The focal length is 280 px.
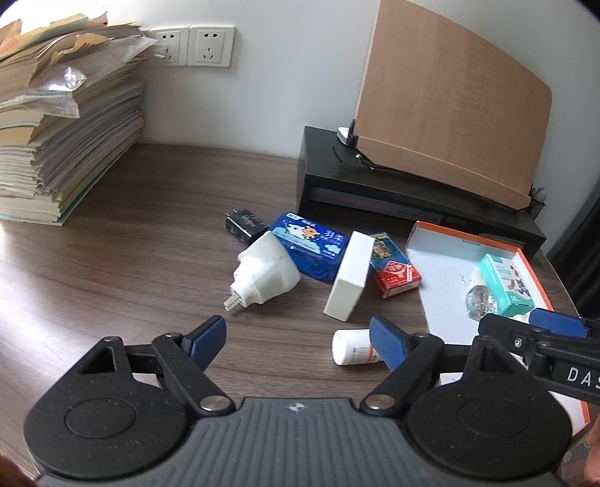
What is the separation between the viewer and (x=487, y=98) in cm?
32.4

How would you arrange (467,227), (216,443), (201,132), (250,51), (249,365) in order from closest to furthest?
(216,443)
(249,365)
(250,51)
(467,227)
(201,132)

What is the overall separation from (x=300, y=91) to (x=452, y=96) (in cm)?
26.6

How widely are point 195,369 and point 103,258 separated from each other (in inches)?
11.22

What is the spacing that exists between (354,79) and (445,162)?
0.221 meters

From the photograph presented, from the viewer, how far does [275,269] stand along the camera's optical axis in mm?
255

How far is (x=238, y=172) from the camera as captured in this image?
454mm

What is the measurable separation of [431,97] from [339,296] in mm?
326

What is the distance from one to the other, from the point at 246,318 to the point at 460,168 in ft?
1.260

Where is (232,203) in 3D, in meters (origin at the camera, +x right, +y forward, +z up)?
(-0.094, 0.388, 0.074)

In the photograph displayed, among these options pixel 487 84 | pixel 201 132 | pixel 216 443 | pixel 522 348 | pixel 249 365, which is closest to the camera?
pixel 216 443

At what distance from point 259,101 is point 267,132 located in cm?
6.5

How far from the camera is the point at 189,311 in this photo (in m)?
0.254

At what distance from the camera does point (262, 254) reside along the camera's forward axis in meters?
0.255

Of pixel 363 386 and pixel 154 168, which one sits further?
pixel 154 168

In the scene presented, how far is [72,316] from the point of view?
0.702 ft

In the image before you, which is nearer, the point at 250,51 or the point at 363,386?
the point at 363,386

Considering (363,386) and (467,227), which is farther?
(467,227)

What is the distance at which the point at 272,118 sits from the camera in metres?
0.481

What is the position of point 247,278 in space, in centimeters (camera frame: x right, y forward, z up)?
(-4.6, 25.0, -2.1)

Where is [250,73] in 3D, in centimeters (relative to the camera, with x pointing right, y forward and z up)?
(-8.5, 42.0, 32.8)

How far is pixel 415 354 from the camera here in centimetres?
8.3

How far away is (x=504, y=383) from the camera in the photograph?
56mm
